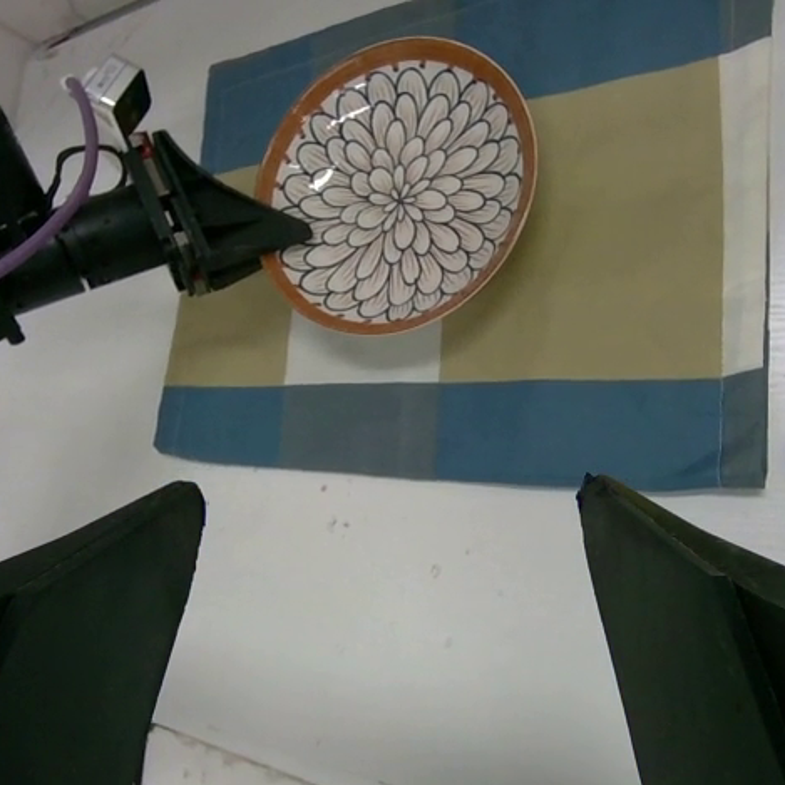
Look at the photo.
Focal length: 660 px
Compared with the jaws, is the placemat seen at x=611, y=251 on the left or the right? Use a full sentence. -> The side of the gripper that the placemat seen at x=611, y=251 is on is the right.
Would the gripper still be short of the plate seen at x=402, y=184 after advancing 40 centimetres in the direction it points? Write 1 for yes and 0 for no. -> 0
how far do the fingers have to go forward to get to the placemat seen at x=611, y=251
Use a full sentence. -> In the pointing direction, the distance still to close between the jaws and the placemat seen at x=611, y=251 is 9.3 inches.
